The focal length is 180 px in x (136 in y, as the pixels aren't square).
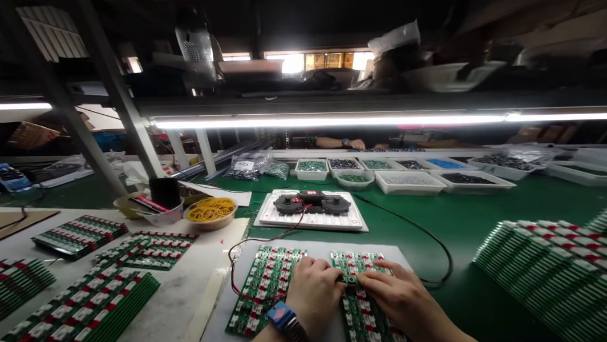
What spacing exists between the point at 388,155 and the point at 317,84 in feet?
2.398

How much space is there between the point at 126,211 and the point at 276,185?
0.494 metres

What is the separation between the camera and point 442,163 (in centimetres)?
92.2

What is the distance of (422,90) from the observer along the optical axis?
1.438 ft

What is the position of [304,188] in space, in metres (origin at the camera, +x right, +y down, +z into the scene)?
(0.001, 0.091, 0.747)

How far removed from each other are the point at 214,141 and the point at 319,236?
1.332 m

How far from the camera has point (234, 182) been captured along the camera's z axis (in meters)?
0.775

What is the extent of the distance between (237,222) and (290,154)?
28.14 inches

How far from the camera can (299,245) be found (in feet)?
1.410

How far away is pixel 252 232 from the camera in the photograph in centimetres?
48.2

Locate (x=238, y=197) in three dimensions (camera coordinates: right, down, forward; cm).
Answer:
(-23.8, 12.9, 64.2)

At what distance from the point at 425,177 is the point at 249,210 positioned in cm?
67.4

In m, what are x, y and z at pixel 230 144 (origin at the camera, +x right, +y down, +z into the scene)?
(-0.596, -0.286, 1.402)

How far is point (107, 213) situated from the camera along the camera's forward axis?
0.544 metres

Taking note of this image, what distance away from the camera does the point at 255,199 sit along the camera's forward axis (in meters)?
0.646

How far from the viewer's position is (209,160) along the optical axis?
81.4 cm

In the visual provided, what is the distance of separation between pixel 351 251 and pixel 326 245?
5.6cm

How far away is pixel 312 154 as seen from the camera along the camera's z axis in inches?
44.27
